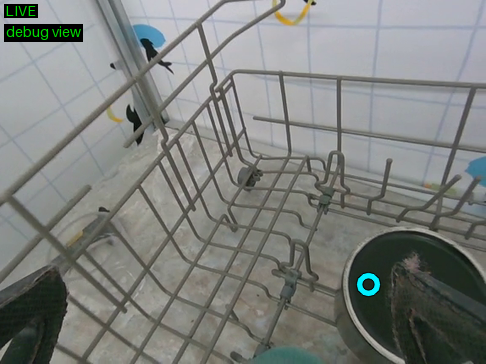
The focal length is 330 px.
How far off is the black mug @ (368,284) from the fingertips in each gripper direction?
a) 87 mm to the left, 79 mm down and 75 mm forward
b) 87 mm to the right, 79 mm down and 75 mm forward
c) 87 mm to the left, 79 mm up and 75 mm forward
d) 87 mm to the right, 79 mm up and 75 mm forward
b
